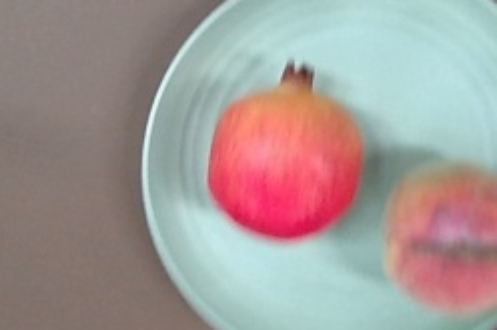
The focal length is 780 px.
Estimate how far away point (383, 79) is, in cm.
42.2
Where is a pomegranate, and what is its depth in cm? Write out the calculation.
Location: (287, 151)
Edges: (227, 212), (346, 108)
Size in pixels = sqrt((346 - 227)**2 + (212 - 108)**2) = 158 px
Real size ~ 7.6 cm
Depth = focal length * real size / size in pixels = 780 * 7.6 / 158 = 37.5 cm
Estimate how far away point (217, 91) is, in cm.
41.6
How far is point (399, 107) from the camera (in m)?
0.42
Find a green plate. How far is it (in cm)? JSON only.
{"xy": [443, 81], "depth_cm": 42.3}
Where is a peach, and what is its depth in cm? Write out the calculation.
Location: (451, 221)
Edges: (453, 163), (453, 313)
Size in pixels = 313 - 163 = 150 px
Real size ~ 7.4 cm
Depth = focal length * real size / size in pixels = 780 * 7.4 / 150 = 38.5 cm
